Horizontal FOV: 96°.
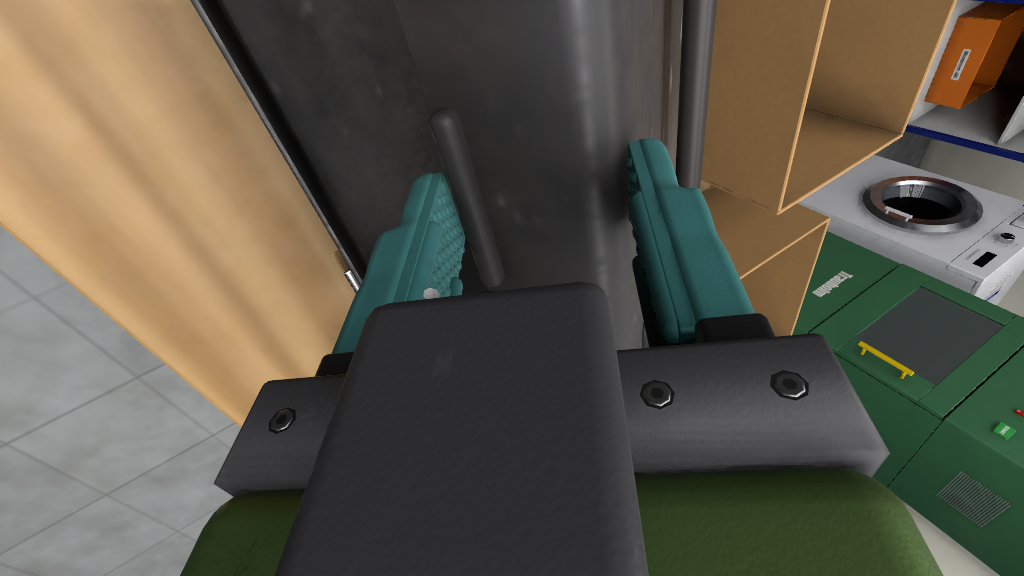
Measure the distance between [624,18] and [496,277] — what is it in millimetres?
92

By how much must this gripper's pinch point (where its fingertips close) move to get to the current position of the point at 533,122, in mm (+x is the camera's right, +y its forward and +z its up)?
(-3, -24, 15)

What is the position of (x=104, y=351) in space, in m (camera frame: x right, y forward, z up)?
(-0.986, 1.122, -0.154)

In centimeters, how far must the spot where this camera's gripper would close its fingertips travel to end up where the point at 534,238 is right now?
1.6

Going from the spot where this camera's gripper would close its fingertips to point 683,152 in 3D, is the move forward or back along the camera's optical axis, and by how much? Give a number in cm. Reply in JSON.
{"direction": "forward", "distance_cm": 6.2}

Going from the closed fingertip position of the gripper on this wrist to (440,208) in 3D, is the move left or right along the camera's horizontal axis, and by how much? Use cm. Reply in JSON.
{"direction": "left", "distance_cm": 3.1}

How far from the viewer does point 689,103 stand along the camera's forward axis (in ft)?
0.659

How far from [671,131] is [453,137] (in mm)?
170

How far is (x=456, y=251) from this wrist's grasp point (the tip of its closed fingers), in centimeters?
3.4

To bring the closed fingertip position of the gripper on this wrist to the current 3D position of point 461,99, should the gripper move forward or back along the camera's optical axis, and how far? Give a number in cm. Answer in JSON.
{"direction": "back", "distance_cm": 2.2}

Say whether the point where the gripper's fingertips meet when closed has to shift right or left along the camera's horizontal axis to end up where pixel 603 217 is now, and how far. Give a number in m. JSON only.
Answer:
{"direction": "right", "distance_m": 0.020}

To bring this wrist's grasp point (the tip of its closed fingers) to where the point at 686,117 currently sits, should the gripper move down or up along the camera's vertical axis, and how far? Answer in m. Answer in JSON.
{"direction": "up", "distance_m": 0.044}

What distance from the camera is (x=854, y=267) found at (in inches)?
80.49

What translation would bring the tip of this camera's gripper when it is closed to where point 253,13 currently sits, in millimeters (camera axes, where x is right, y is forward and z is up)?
(-178, 148, 148)

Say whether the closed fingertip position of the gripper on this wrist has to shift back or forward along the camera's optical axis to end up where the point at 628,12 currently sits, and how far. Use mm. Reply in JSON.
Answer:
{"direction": "back", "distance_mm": 30}

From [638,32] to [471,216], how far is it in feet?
0.250

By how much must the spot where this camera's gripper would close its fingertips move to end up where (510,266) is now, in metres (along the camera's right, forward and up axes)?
(-0.010, 0.021, -0.023)

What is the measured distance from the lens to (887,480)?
1.878m

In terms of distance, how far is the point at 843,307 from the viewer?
6.250 feet

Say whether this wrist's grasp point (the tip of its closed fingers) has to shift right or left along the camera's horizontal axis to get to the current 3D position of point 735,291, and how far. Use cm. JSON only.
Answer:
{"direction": "right", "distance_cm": 3.4}
